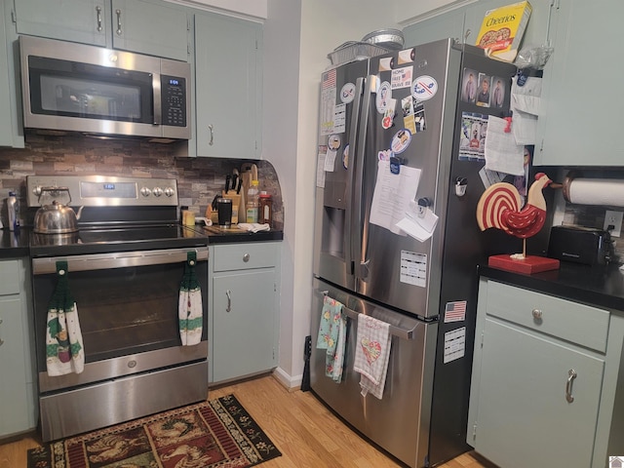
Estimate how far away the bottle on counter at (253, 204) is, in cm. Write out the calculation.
Edge pixels: (253, 180), (251, 222)
Physical size ~ 27.2 cm
Size in pixels = sqrt((253 - 251)**2 + (222 - 180)**2) = 42 px
Focal length ~ 420 px
Depth = focal length * physical size / size in pixels = 420 * 27.2 / 42 = 272.0 cm
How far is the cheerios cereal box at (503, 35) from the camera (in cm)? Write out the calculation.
Edge pixels: (525, 0), (503, 60)
Physical size ~ 29.3 cm
Size in pixels = sqrt((525 - 503)**2 + (60 - 0)**2) = 64 px
Depth = focal length * physical size / size in pixels = 420 * 29.3 / 64 = 192.3 cm
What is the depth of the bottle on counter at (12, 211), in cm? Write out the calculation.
Edge pixels: (10, 191), (14, 230)
Physical size ~ 20.1 cm
Size in pixels = sqrt((14 - 10)**2 + (230 - 191)**2) = 39 px
Depth = focal length * physical size / size in pixels = 420 * 20.1 / 39 = 216.5 cm
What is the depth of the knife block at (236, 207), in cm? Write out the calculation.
Edge pixels: (229, 190), (237, 223)
Physical size ~ 21.8 cm
Size in pixels = sqrt((237 - 229)**2 + (223 - 190)**2) = 34 px
Depth = focal length * physical size / size in pixels = 420 * 21.8 / 34 = 269.3 cm
